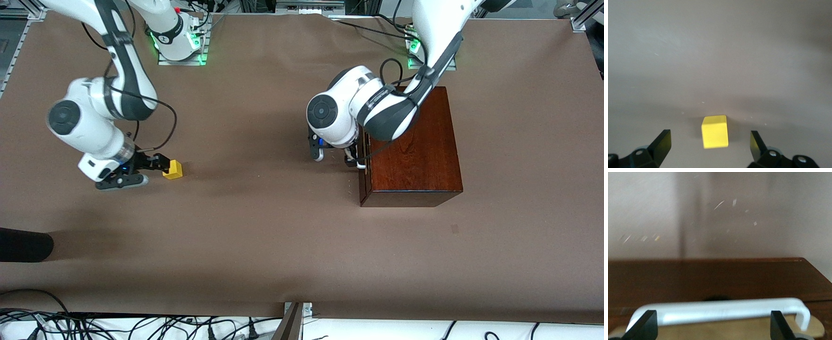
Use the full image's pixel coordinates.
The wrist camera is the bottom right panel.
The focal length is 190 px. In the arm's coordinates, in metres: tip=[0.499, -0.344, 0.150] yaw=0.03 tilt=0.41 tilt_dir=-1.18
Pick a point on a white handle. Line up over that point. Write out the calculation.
White handle: pixel (720, 310)
Spot straight below the gripper: (713, 315)
Gap right in the image ≈ 0.006 m
Gap up in the image ≈ 0.003 m
Image right, in the arm's axes = (cos(yaw), sin(yaw)) = (cos(0.03), sin(0.03)) = (1.000, 0.030)
Image up, in the arm's axes = (-sin(yaw), cos(yaw)) = (-0.030, 1.000)
Move = gap right · image right + gap up · image up = 0.006 · (1.000, 0.030) + 0.003 · (-0.030, 1.000) = (0.006, 0.003) m
Target = tip + move = (0.499, -0.344) + (0.006, 0.003) = (0.505, -0.341) m
Distance to move = √(0.006² + 0.003²) = 0.007 m
Lined up before the move (within 0.02 m)? 0.007 < 0.02, so yes
